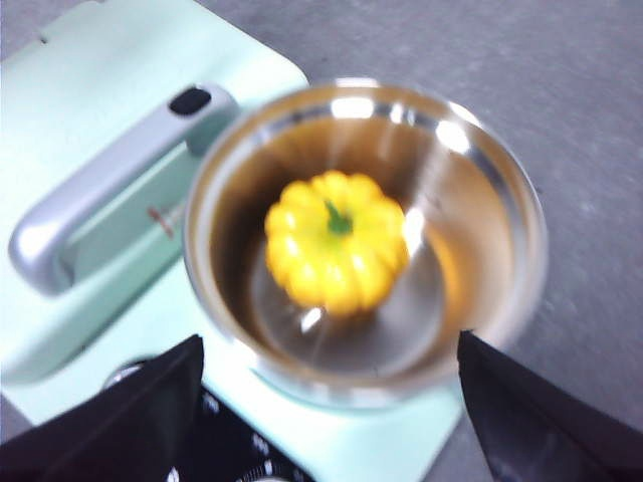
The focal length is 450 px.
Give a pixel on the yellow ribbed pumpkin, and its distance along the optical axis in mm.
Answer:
[337,241], 230 mm

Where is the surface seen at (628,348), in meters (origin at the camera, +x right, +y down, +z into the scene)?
(0.212, 0.078, 0.322)

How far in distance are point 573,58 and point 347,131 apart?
324 mm

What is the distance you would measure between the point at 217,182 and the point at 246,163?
0.066 feet

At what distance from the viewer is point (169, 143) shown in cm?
22.8

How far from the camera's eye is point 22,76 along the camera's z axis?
0.950 ft

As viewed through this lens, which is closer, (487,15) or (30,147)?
(30,147)

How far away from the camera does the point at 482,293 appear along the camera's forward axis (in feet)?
0.73

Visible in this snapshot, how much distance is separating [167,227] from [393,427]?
0.16 m

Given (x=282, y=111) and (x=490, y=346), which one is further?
(x=282, y=111)

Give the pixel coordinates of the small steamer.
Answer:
[472,251]

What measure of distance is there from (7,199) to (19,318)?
71 mm

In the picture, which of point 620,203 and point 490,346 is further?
point 620,203

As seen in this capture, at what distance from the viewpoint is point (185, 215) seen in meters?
0.20

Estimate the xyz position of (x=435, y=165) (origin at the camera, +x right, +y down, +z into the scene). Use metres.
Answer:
(0.056, -0.039, 0.240)

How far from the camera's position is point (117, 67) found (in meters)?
0.29

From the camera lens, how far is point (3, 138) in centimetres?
26.7

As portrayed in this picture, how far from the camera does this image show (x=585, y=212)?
1.210 feet

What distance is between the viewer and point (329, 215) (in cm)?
23.3
